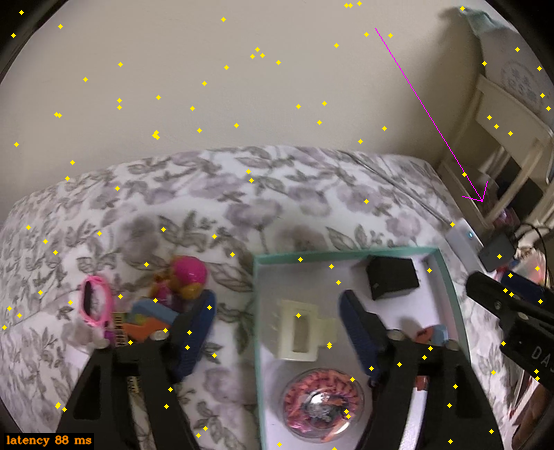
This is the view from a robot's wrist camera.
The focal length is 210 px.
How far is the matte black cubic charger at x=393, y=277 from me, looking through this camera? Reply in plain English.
From where the picture was taken, the matte black cubic charger at x=393, y=277 is about 19.2 cm away.
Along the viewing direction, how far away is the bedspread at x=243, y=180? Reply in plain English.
The range from the camera to the bedspread at x=243, y=180 is 29.9 cm.
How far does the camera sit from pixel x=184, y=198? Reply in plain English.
The scene depth at pixel x=184, y=198 is 27.2 cm.
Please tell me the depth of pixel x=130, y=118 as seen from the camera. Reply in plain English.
The camera's distance to pixel x=130, y=118 comes out to 27.8 cm.
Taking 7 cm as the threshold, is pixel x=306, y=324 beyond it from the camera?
Yes
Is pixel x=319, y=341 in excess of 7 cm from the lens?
Yes
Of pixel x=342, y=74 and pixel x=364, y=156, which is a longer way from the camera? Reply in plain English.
Ranking pixel x=342, y=74 and pixel x=364, y=156 by depth, the farther comes out as pixel x=364, y=156.
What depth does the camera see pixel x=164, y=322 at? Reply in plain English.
The camera sees pixel x=164, y=322 at a depth of 15.1 cm.
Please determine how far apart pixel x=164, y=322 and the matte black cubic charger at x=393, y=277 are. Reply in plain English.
The matte black cubic charger at x=393, y=277 lies at a distance from pixel x=164, y=322 of about 22.0 cm.
